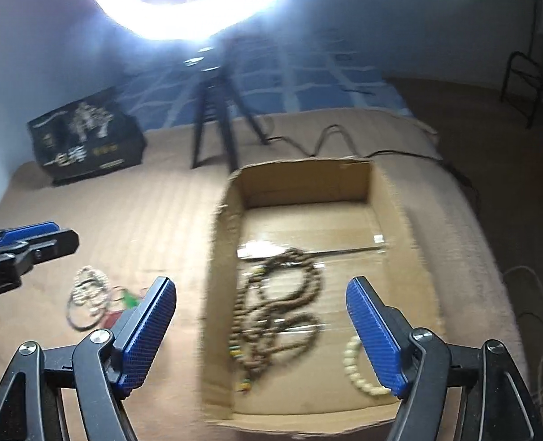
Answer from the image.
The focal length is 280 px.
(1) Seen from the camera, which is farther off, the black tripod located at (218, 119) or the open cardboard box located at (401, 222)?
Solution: the black tripod
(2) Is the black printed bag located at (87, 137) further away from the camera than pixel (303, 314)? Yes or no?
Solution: yes
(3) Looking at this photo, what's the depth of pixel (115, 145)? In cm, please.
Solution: about 42.4 centimetres
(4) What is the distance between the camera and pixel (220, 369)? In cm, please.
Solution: about 19.8 centimetres
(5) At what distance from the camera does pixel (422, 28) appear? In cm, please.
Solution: about 114.0 centimetres
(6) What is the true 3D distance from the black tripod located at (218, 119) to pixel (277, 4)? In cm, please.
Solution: about 105.2 centimetres
